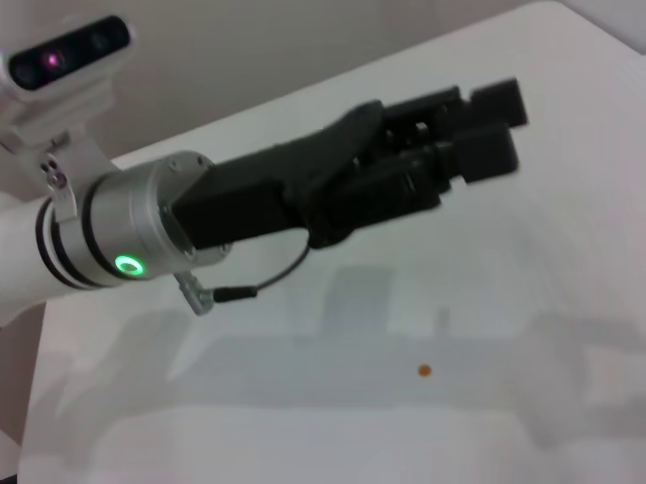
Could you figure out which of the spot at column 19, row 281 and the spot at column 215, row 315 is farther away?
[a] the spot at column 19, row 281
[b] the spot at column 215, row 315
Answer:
[b]
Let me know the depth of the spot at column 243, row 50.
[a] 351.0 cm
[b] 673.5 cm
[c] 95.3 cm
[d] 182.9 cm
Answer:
[c]
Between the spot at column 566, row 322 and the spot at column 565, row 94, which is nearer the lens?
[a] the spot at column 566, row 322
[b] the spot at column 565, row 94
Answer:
[a]
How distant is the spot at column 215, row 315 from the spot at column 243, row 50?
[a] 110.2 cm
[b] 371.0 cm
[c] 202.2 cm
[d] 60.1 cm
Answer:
[d]
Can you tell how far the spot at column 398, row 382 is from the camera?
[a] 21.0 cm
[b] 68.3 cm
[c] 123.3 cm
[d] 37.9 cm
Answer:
[d]
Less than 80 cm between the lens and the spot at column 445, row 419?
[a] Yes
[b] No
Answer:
[a]
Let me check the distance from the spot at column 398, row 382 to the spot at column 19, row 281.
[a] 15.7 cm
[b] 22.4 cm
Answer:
[b]
